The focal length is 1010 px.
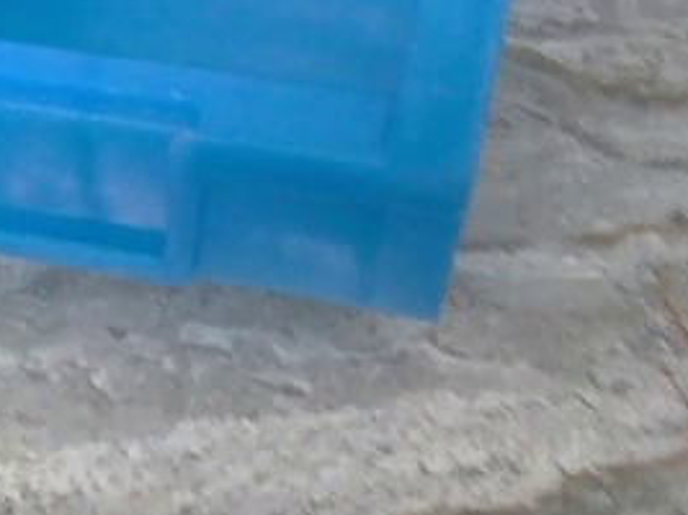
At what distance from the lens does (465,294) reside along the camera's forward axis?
0.637ft

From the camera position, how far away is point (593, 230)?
207mm

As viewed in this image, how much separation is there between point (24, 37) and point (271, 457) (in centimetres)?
11.9

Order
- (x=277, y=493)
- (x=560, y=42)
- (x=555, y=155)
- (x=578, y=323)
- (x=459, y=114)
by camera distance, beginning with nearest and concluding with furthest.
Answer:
(x=459, y=114), (x=277, y=493), (x=578, y=323), (x=555, y=155), (x=560, y=42)

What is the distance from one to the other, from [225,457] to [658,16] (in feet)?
0.514

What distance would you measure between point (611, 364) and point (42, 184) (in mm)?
106

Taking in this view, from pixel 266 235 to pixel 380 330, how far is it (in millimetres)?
51

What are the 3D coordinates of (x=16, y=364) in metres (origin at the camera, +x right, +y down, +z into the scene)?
(-0.059, 0.019, 0.176)

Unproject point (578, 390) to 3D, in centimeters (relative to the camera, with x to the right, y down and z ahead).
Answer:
(4.1, 2.4, 18.2)

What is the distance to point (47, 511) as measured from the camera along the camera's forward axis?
15.8cm

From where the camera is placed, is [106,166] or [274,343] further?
[274,343]

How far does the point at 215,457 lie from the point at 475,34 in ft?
0.267

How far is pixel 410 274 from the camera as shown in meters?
0.144

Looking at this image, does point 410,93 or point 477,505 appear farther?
point 477,505

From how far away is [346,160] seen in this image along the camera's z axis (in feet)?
0.440

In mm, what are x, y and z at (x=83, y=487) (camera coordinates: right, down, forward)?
(-43, 38, 162)

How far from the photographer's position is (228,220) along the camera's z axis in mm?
140

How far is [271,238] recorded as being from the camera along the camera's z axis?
5.59 inches

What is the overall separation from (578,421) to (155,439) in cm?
7.3

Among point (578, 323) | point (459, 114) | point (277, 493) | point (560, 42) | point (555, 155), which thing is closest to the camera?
point (459, 114)

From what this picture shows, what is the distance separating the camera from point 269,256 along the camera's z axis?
14.5 centimetres

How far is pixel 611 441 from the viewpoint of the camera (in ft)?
0.577

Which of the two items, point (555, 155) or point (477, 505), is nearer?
point (477, 505)
